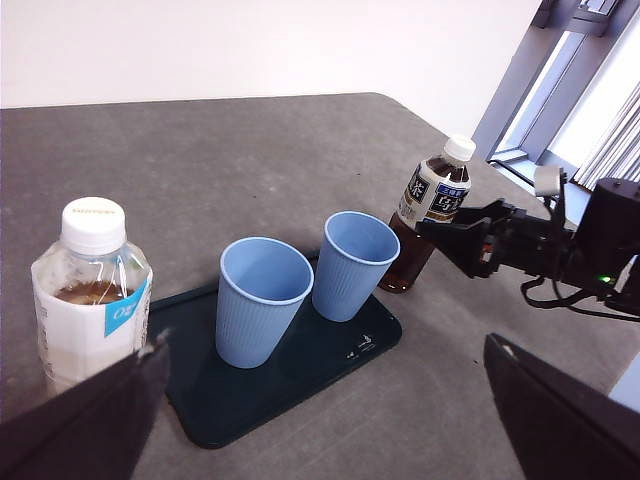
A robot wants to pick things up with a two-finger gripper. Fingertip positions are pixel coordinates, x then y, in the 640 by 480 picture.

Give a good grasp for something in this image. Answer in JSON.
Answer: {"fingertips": [[214, 274], [309, 302]]}

